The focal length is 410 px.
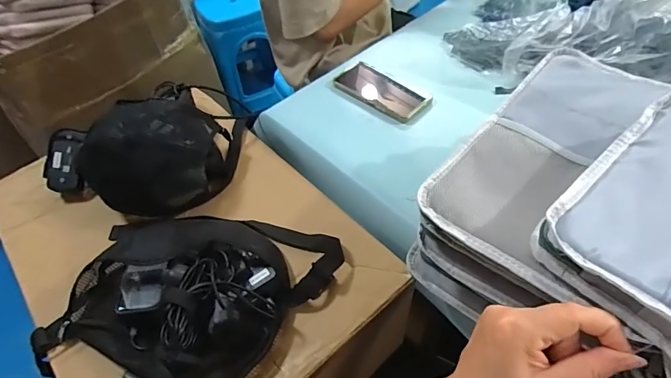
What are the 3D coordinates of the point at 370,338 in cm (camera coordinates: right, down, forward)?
(4.5, 19.0, 51.4)

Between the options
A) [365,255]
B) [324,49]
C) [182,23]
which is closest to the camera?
[365,255]

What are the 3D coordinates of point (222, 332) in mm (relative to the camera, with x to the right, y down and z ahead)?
(-131, 165, 464)

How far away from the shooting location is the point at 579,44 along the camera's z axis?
0.637 meters

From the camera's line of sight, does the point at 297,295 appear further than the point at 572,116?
Yes

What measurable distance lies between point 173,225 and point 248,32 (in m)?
1.220

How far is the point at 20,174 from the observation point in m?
0.662

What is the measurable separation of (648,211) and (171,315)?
1.436ft

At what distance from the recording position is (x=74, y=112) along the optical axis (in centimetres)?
112.1

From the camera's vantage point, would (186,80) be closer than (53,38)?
No

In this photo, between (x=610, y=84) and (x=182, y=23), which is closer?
(x=610, y=84)

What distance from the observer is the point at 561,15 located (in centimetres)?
66.2

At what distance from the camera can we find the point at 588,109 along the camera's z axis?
1.398 feet

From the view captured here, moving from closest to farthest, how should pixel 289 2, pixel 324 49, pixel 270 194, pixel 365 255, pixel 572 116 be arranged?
1. pixel 572 116
2. pixel 365 255
3. pixel 270 194
4. pixel 289 2
5. pixel 324 49

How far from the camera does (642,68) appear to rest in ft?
2.088

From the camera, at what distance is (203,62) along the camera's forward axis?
4.587 ft

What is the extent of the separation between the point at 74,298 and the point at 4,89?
0.850 m

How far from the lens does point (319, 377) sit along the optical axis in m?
0.464

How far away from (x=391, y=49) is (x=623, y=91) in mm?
419

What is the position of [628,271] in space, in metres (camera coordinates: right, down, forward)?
(0.194, 0.055, 0.271)

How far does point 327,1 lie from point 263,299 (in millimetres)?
570

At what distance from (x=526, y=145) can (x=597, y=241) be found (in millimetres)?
145

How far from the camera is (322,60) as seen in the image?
3.214 ft
